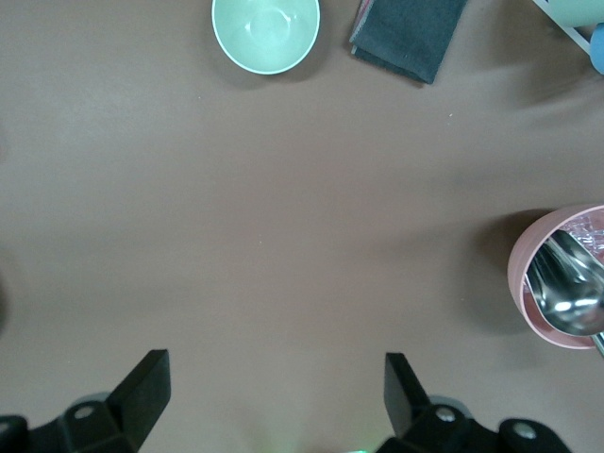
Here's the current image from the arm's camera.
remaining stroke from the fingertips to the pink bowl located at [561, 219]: 28.6cm
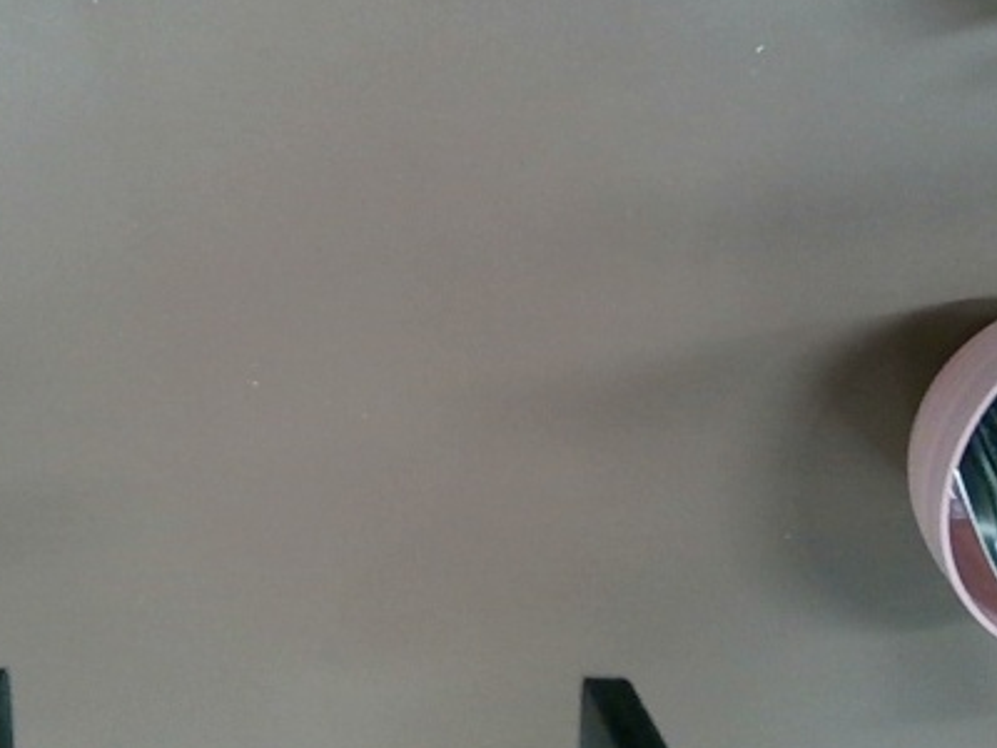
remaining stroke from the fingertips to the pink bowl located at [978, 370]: 30.7cm
